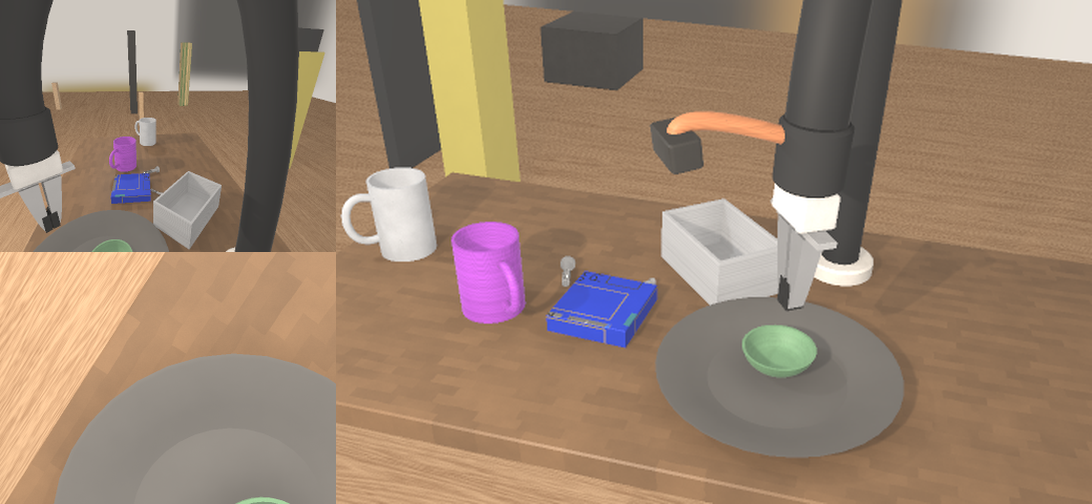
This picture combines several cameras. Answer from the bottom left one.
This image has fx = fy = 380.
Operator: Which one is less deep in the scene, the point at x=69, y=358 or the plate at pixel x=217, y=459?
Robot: It looks like the plate at pixel x=217, y=459 is nearer.
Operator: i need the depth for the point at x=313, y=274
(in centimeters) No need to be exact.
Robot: The point at x=313, y=274 sits about 27 centimeters away.
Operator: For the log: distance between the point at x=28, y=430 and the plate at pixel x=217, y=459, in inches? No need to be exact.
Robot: Best guess: 30 inches.
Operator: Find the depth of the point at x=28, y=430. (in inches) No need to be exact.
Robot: I'd estimate 37 inches.
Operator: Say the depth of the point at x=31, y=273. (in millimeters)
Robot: It's roughly 905 millimeters from the lens.
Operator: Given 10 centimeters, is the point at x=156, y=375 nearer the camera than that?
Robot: no
